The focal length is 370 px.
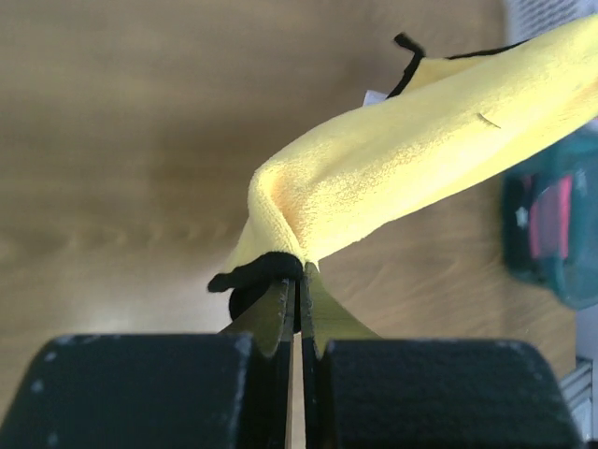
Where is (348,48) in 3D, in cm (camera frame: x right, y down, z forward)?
(4.7, -17.4, 36.1)

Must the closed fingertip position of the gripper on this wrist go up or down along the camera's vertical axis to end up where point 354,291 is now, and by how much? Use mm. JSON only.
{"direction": "down", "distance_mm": 51}

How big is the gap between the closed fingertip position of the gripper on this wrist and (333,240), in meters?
0.020

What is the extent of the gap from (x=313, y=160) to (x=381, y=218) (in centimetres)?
4.2

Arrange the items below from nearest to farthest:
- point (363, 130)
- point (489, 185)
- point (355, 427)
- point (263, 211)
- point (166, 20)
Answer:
point (355, 427)
point (263, 211)
point (363, 130)
point (166, 20)
point (489, 185)

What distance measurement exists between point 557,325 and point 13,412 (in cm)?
78.9

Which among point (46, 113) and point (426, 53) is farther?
point (426, 53)

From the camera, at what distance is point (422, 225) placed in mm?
424

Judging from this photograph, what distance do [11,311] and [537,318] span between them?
26.99 inches

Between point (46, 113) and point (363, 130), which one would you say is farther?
point (46, 113)

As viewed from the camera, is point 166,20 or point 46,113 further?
point 166,20

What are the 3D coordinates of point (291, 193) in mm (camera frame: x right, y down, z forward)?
(-5, -13, 158)

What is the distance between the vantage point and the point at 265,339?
73mm

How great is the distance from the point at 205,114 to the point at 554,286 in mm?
468

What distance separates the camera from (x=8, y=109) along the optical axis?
0.211m

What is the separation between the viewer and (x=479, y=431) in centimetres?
2.8

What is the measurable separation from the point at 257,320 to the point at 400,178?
0.110 m

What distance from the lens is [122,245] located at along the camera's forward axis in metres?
0.246

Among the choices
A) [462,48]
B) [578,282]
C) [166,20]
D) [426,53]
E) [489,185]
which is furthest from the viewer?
[578,282]

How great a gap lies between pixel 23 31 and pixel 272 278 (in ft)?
0.732

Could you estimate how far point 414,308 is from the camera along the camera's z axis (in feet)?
1.361

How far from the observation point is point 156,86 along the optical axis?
258 millimetres

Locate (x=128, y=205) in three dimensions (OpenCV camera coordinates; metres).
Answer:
(-0.118, -0.012, 0.247)

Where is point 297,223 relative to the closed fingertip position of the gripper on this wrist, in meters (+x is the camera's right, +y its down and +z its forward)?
(0.000, -0.018, 0.002)

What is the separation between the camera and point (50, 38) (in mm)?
223

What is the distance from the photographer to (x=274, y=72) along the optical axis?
31.2 centimetres

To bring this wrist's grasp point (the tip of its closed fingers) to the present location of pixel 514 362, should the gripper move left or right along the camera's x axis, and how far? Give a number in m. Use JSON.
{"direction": "right", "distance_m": 0.020}
